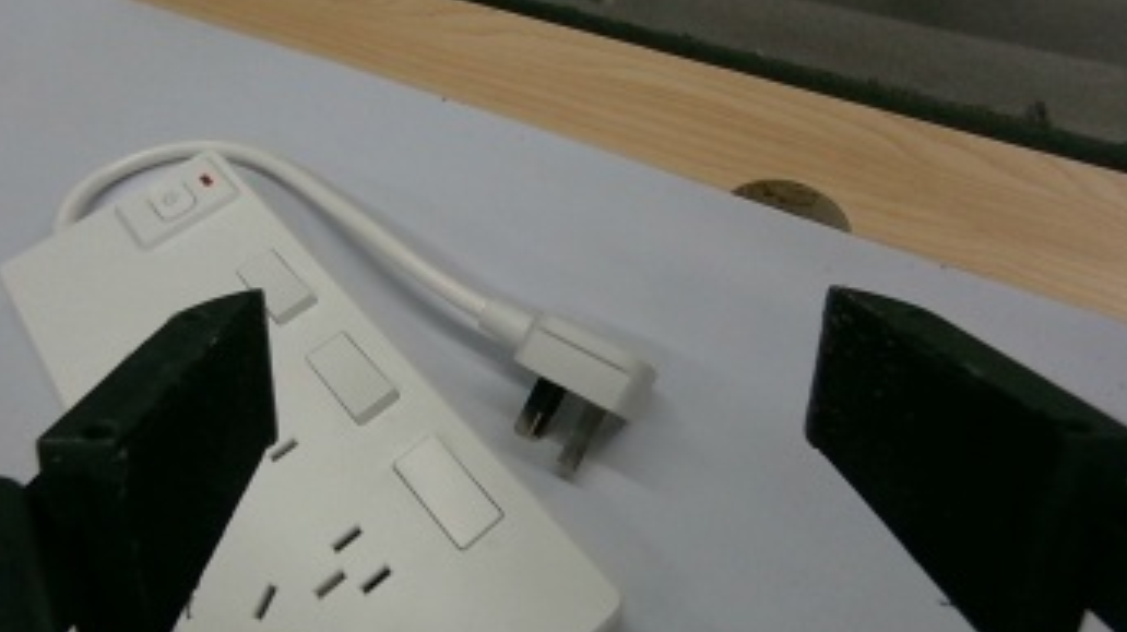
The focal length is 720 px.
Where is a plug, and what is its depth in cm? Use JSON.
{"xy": [584, 368], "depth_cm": 18.9}
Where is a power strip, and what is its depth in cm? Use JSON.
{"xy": [398, 568], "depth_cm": 17.0}
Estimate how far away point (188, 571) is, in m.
0.075
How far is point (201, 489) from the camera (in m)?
0.078
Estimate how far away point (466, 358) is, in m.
0.233
